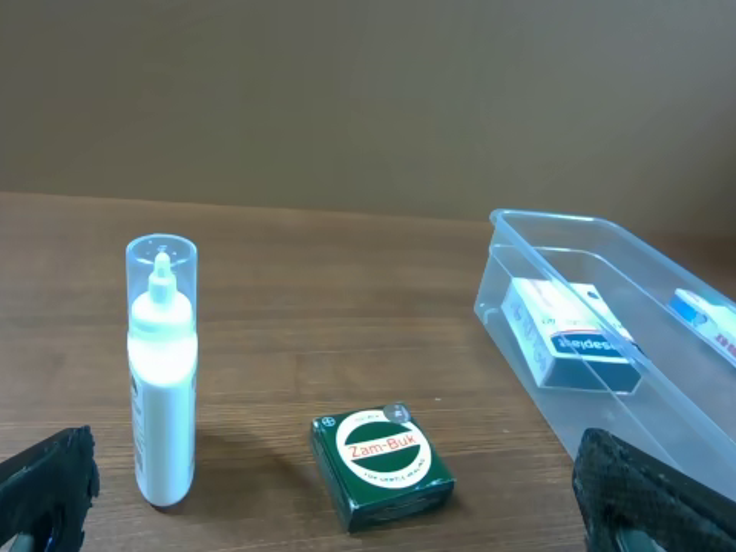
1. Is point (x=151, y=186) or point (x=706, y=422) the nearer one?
Point (x=706, y=422).
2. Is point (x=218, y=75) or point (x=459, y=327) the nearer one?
Point (x=459, y=327).
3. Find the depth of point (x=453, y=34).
22.1 in.
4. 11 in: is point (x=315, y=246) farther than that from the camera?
Yes.
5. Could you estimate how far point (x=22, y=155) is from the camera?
20.2 in.
